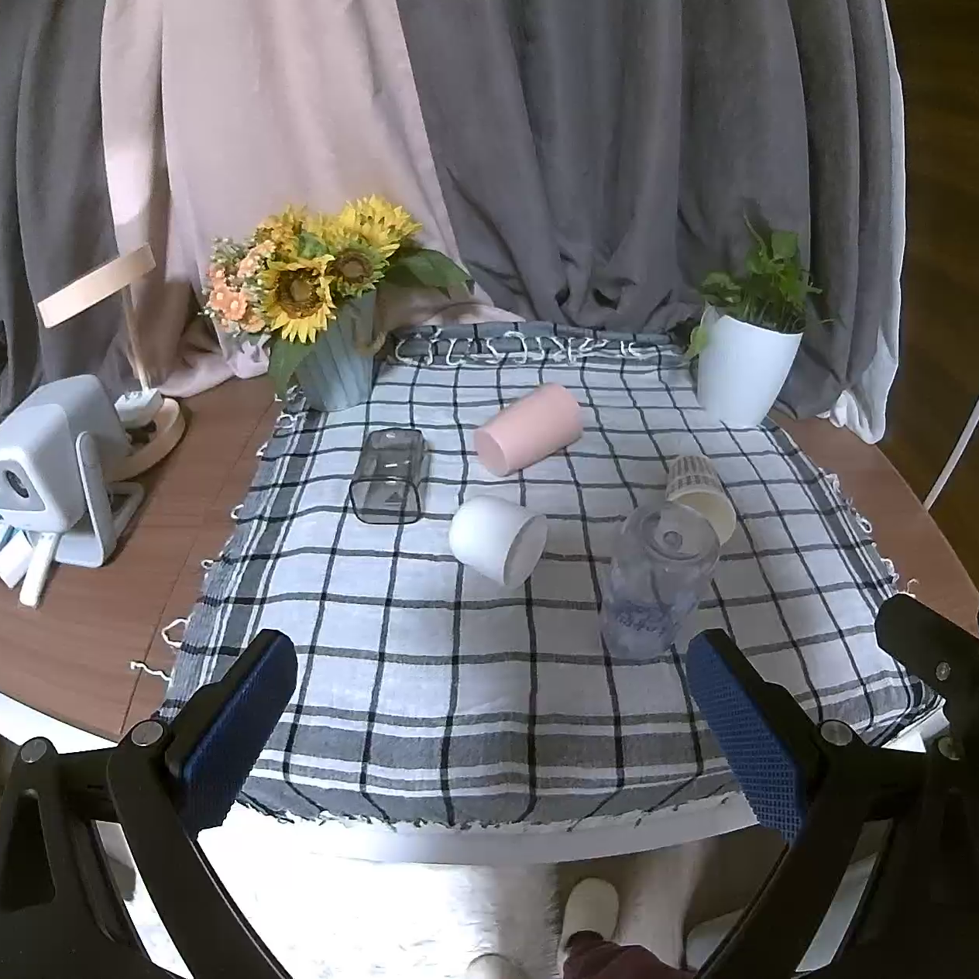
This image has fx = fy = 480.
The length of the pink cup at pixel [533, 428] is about 12 cm.
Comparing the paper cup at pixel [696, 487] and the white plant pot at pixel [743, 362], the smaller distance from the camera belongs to the paper cup.
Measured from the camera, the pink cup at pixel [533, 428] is 49 cm away.
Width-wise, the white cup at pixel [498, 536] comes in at 8 cm.
